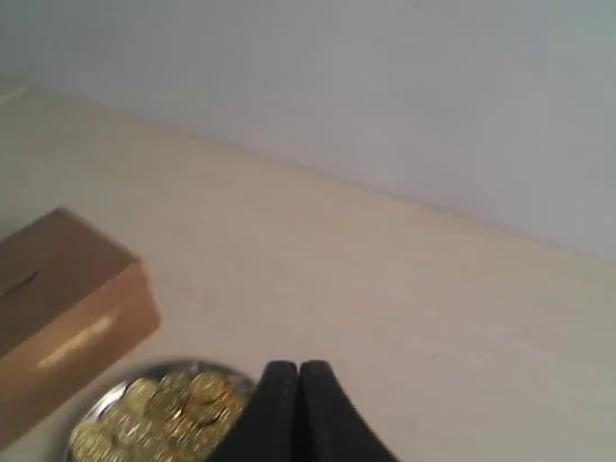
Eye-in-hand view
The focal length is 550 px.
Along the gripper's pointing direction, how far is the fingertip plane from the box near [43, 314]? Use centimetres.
About 35.2cm.
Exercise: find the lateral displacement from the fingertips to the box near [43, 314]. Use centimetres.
Estimate: 22.4cm left.
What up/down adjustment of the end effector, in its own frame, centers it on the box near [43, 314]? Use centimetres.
Go 15.6cm down.
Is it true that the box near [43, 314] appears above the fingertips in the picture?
Yes.
